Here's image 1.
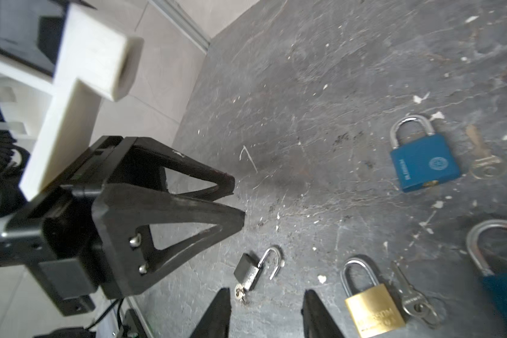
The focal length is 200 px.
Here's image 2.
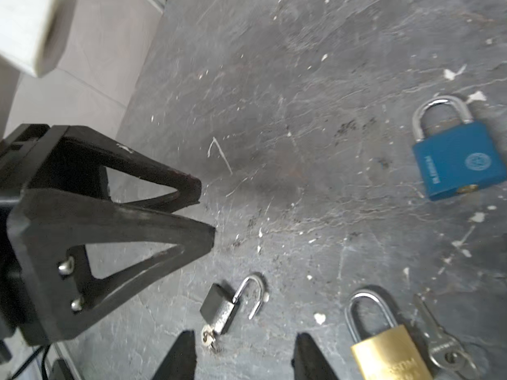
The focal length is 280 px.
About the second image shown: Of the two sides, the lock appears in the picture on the right.
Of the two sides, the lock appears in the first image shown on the right.
